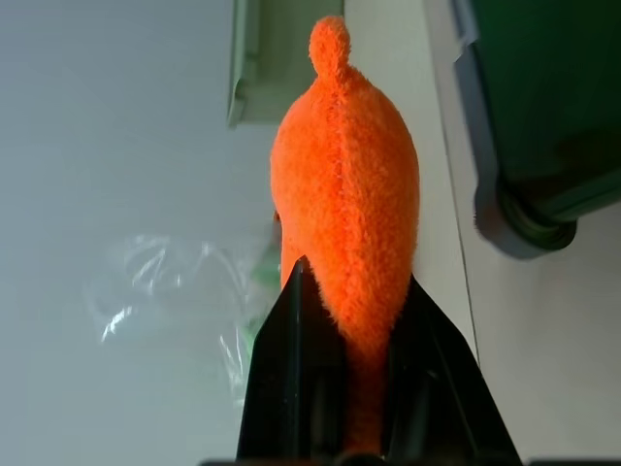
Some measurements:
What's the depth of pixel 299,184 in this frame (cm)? 7.2
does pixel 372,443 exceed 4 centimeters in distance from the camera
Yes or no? yes
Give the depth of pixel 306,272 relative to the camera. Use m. 0.070
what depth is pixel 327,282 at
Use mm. 65
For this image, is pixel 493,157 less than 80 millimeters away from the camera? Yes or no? no
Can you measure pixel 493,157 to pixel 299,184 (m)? 0.114
